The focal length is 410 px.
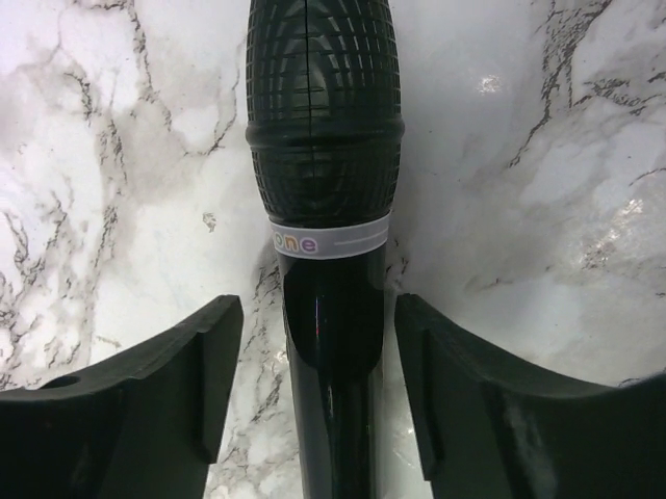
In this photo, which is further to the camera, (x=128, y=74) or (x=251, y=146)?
(x=128, y=74)

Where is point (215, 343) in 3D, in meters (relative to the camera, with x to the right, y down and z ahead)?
(-0.035, 0.026, 0.117)

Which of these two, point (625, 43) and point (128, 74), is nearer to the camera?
point (625, 43)

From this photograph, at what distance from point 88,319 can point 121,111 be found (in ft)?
0.33

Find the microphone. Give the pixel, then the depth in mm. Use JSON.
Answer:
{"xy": [328, 343], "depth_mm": 120}

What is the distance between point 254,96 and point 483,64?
0.07 meters

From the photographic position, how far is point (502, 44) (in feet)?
0.41

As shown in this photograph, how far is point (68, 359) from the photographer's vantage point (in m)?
0.20

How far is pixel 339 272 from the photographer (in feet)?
0.37

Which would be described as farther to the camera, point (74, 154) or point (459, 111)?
point (74, 154)

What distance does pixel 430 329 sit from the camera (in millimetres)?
107

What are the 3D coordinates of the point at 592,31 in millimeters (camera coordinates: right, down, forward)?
(74, -64, 117)

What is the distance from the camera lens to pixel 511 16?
0.12 metres

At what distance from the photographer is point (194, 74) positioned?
5.89 inches

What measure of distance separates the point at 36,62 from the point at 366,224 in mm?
157

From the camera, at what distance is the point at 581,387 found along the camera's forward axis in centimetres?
6.6

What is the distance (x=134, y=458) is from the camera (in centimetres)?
7.1

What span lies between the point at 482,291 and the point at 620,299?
4.4 cm
